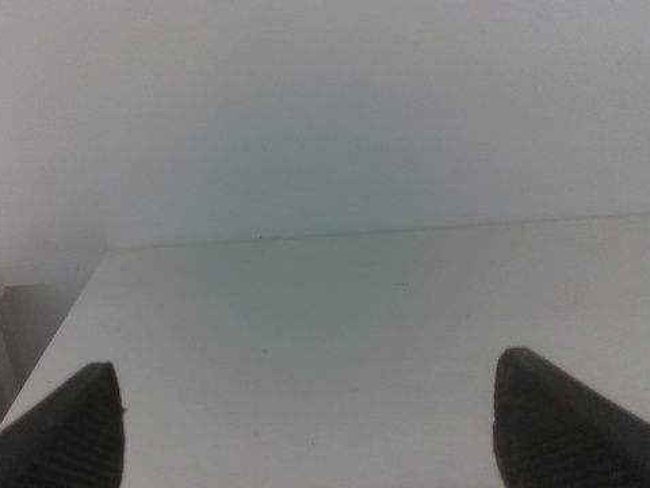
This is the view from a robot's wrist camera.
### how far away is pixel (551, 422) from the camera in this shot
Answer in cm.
10

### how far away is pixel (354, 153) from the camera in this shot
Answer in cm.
62

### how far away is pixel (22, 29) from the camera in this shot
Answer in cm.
55

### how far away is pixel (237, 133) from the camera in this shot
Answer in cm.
60

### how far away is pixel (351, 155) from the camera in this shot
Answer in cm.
62

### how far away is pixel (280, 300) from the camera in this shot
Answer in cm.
54

